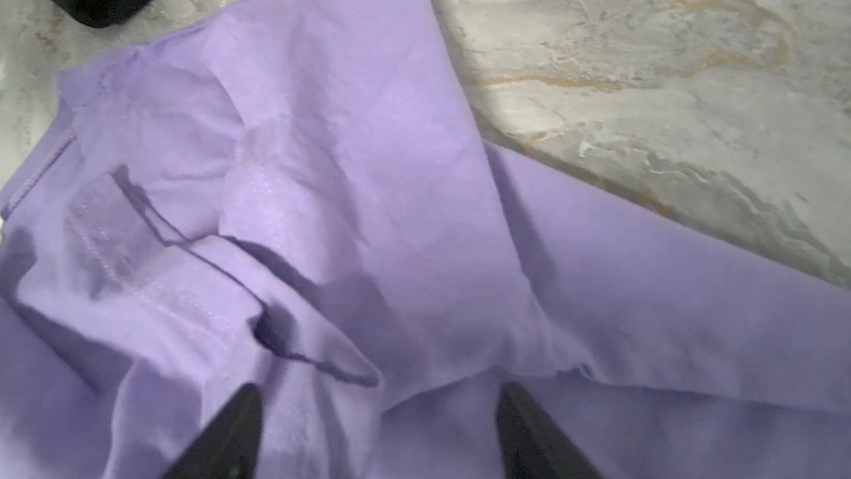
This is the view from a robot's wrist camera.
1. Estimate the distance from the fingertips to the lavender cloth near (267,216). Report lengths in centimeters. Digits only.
7.7
